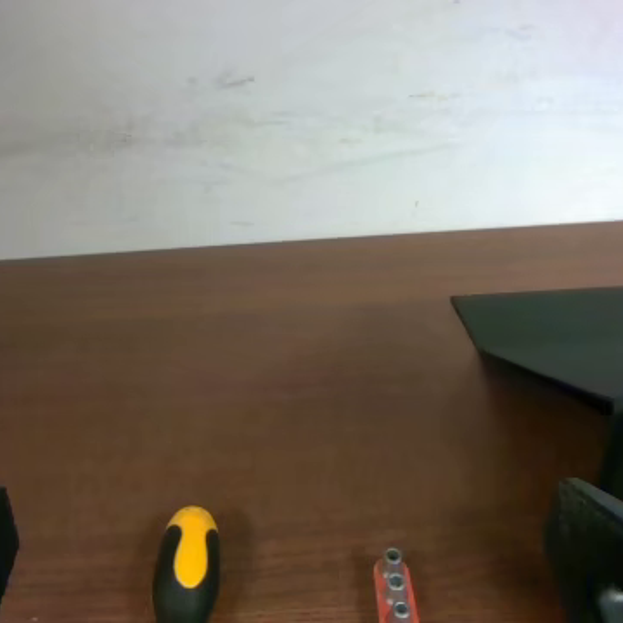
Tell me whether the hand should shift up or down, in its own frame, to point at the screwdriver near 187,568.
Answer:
down
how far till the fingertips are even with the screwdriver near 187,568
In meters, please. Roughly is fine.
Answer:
0.10 meters
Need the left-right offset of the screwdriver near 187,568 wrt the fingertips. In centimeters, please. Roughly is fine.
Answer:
4 centimeters left
